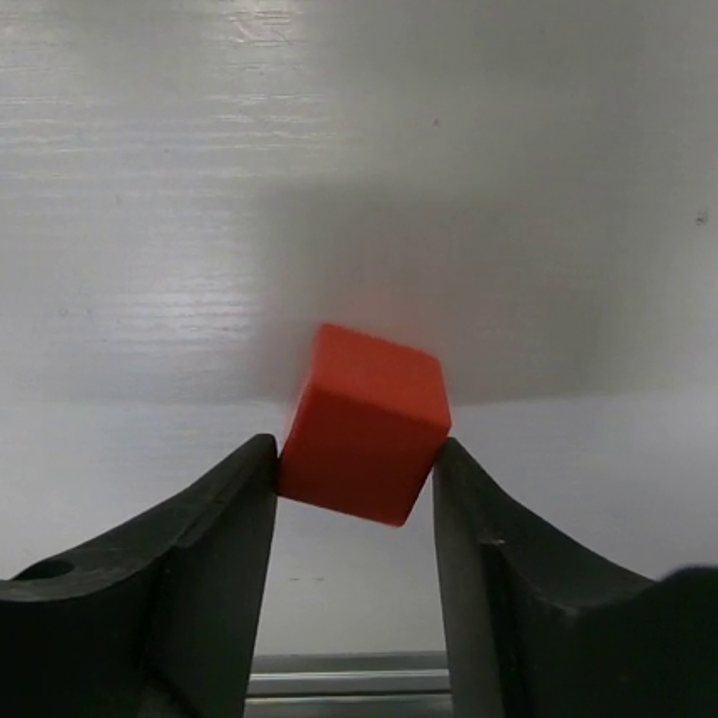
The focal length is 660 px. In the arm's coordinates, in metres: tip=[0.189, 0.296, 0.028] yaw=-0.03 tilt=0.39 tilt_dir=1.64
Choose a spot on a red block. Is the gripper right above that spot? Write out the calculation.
Red block: at (370, 427)
Spot straight below the gripper: (354, 453)
Error right in the picture ≈ 0.005 m
Error up in the picture ≈ 0.014 m
Picture right, in the arm's axes = (cos(yaw), sin(yaw)) = (cos(-0.03), sin(-0.03)) = (1.000, -0.030)
Picture up, in the arm's axes = (-sin(yaw), cos(yaw)) = (0.030, 1.000)
Move = error right × picture right + error up × picture up = 0.005 × (1.000, -0.030) + 0.014 × (0.030, 1.000) = (0.005, 0.014) m
Goal = tip + move = (0.189, 0.296) + (0.005, 0.014) = (0.194, 0.310) m
Distance to move = √(0.005² + 0.014²) = 0.015 m
Lined up (within 0.02 m)? 0.015 < 0.02, so yes
